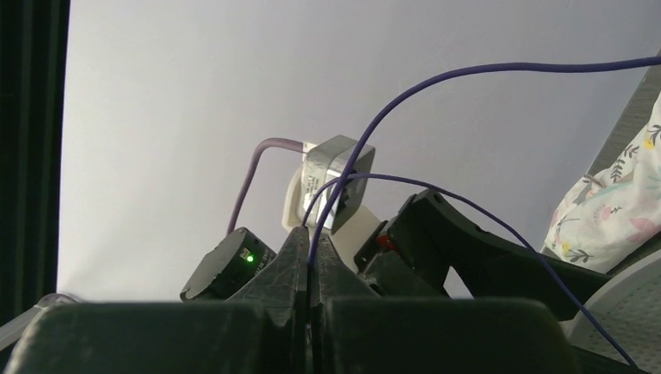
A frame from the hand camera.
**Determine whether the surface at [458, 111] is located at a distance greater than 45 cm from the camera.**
yes

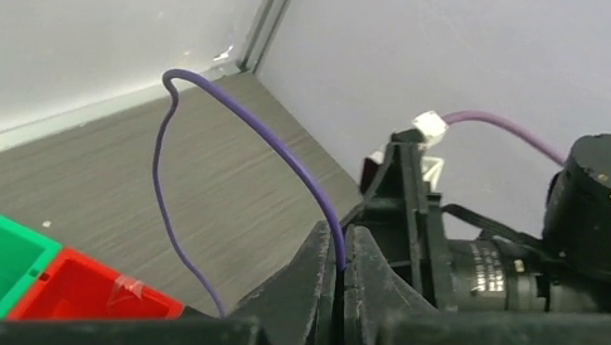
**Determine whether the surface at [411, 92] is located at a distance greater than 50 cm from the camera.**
yes

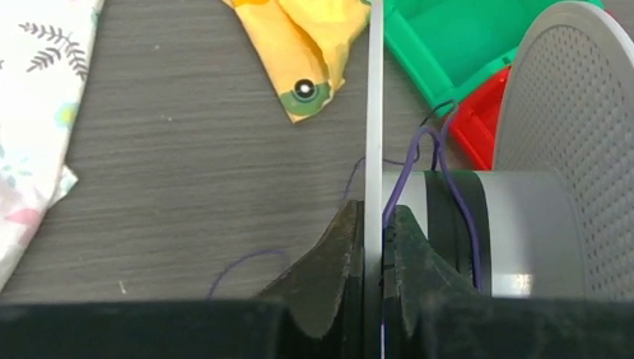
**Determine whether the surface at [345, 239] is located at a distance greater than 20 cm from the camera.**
no

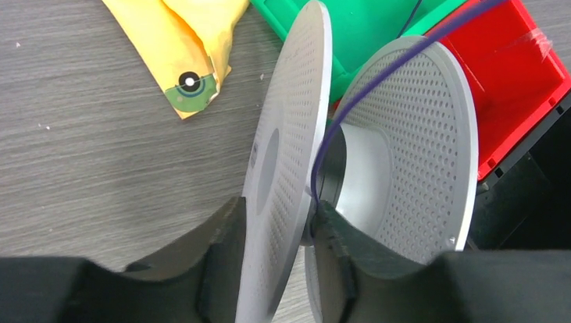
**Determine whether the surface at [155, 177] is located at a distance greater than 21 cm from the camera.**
yes

